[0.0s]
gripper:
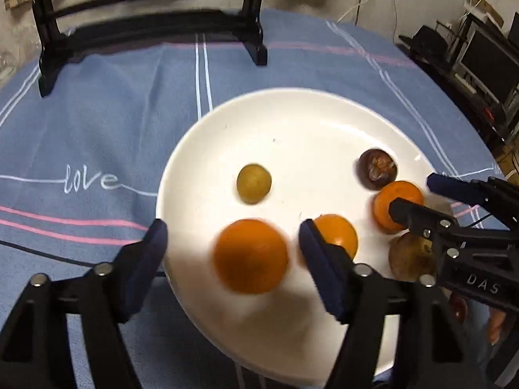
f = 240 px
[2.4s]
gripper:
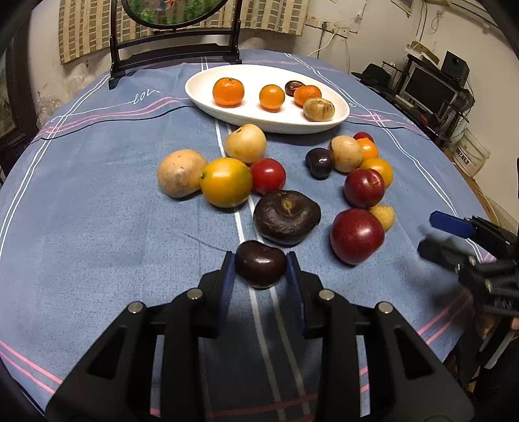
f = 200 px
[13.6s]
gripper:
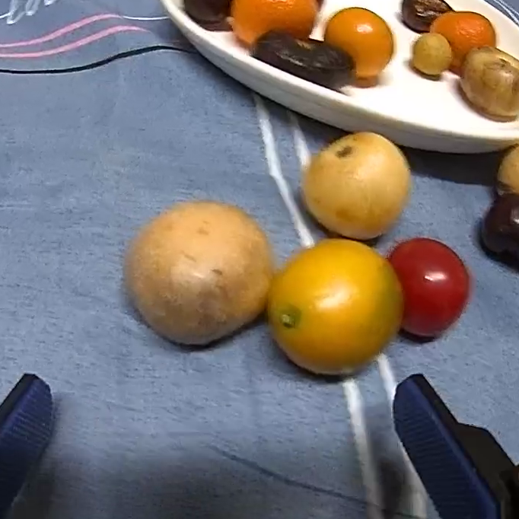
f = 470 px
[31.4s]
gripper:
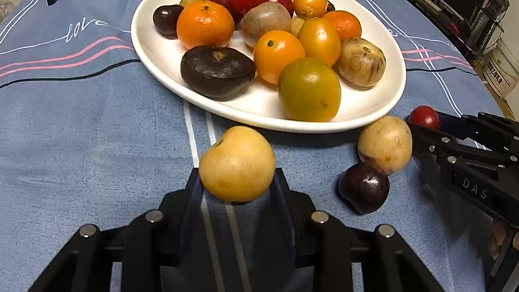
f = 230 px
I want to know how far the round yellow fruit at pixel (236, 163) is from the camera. 10.0 centimeters.
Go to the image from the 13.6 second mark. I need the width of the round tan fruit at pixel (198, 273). 4.3 centimeters.
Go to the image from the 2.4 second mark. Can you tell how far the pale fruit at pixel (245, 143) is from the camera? 17.2 centimeters.
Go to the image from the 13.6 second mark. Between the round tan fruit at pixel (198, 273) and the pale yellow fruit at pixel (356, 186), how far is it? 6.2 centimeters.
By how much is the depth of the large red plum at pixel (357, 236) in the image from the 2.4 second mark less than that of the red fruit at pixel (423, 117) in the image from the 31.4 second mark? 2.2 centimeters.
